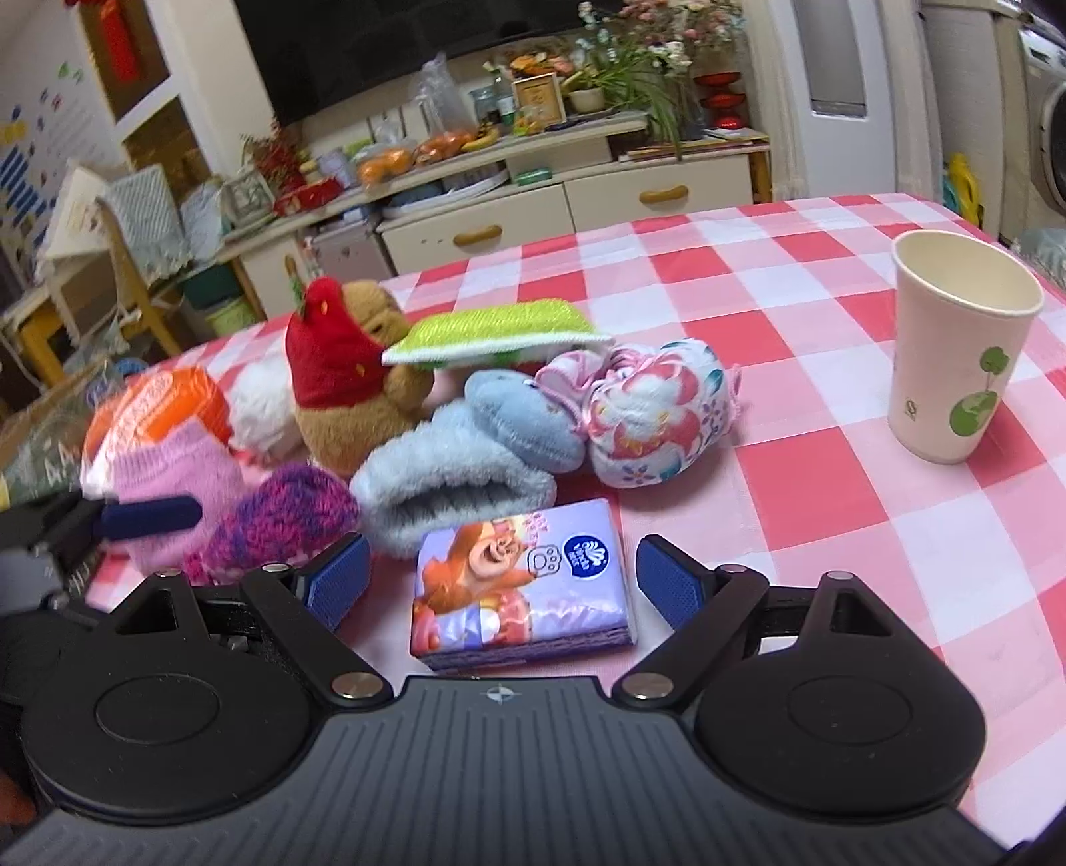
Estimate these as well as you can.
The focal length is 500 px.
To line the flowered cloth ball at 657,419 up horizontally with the pale blue fluffy slipper at 460,480 in the image, which way should it slide, right or left? Answer: Left.
If the pale blue fluffy slipper at 460,480 slides left in the image, does the sideways gap between it and the flowered cloth ball at 657,419 get smaller? Answer: No.
Suppose the photo is turned upside down. Does the purple tissue pack at 524,587 end up nearer the top than the green sponge at 493,332? Answer: Yes.
